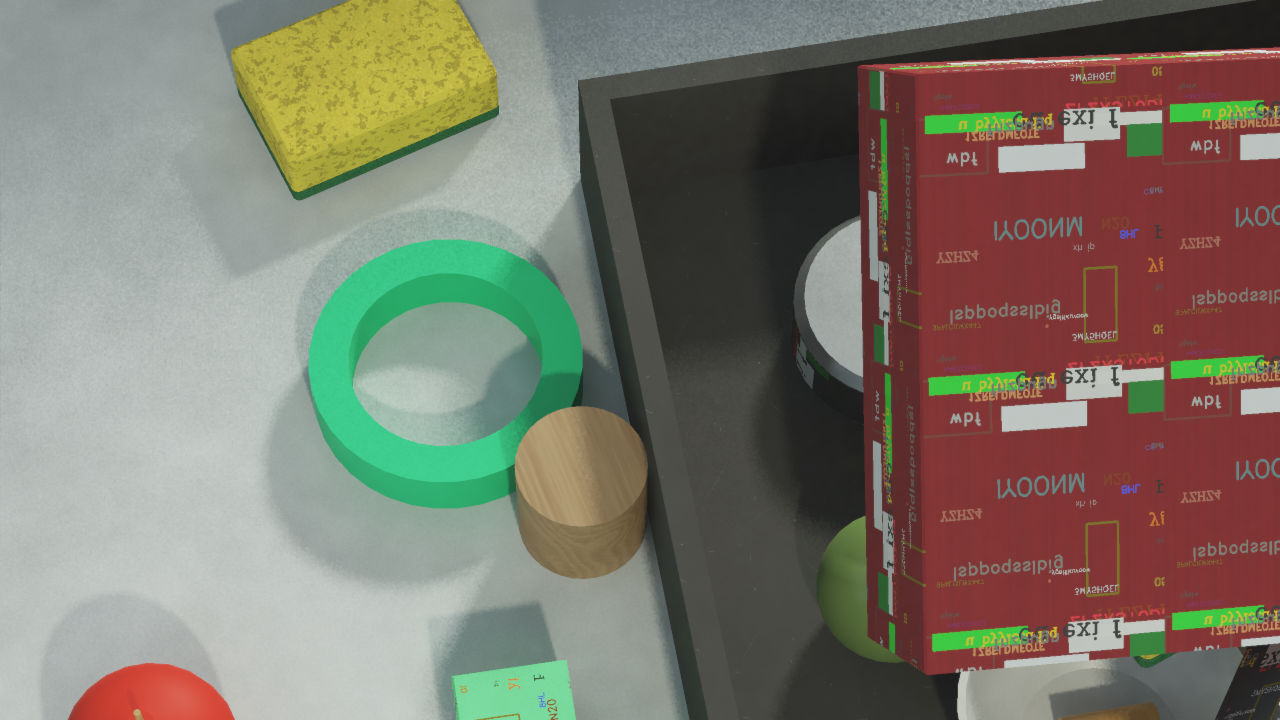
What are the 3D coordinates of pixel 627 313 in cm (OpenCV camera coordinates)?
(-0.5, -1.7, 128.8)

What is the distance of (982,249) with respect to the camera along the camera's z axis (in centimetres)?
112.6

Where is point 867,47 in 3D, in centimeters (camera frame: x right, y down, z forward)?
(8.9, -12.3, 134.3)

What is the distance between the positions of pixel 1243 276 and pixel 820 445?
0.788 ft

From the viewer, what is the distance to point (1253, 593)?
1168 millimetres

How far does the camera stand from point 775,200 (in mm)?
1394

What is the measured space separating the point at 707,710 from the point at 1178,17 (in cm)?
35.0

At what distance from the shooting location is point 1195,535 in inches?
45.65

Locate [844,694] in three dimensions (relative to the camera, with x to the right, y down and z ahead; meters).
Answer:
(0.077, 0.126, 1.294)

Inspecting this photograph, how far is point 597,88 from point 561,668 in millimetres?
232

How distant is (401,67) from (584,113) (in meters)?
0.097

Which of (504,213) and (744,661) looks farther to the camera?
(504,213)

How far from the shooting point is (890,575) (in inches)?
46.00

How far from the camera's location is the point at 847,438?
1344 mm

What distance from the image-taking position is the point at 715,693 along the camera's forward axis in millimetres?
1217

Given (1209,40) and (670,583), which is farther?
(1209,40)

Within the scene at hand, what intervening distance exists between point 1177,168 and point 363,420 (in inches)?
13.80

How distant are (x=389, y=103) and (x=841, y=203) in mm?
188

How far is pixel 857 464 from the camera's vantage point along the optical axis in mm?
1339

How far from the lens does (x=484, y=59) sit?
138.8cm
